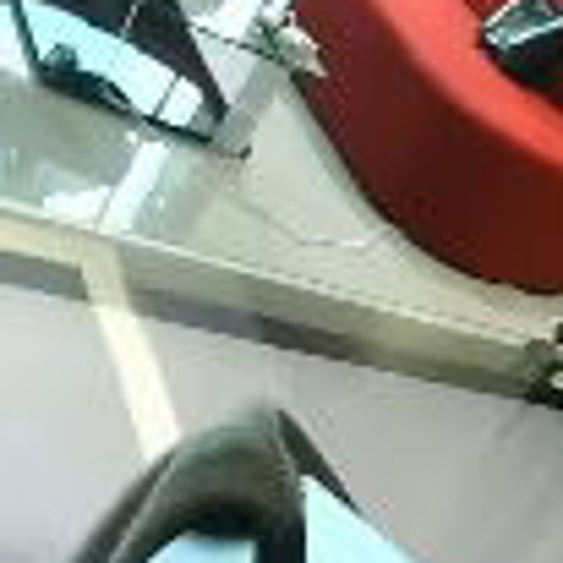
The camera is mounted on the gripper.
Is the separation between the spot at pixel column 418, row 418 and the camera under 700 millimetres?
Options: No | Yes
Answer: No
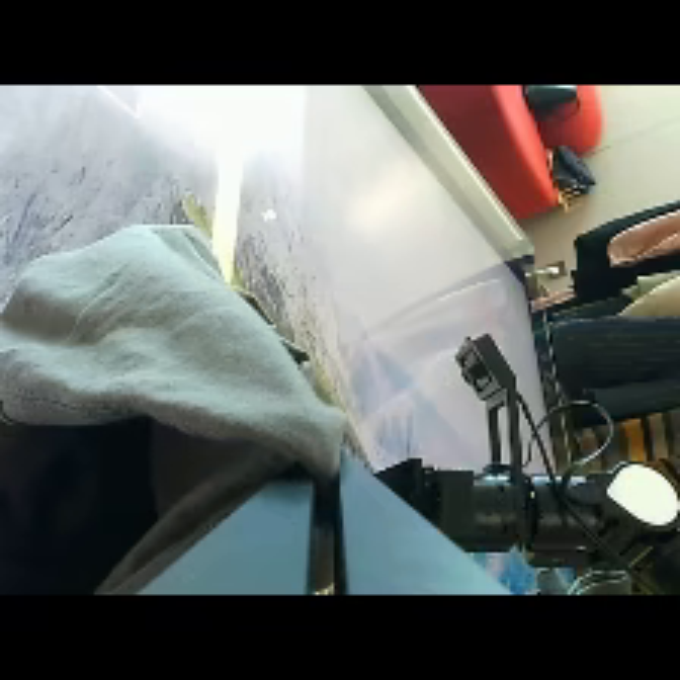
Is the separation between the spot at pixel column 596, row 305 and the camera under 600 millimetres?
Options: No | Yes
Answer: No
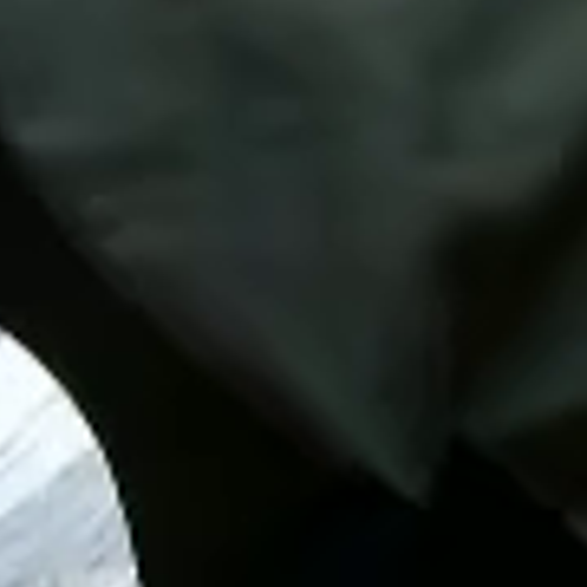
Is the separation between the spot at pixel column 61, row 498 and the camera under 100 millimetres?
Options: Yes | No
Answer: No
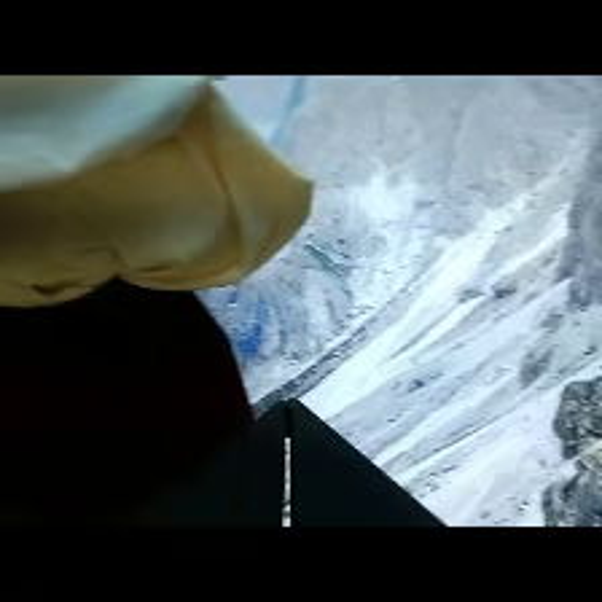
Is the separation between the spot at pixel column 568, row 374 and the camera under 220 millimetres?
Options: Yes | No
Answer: No
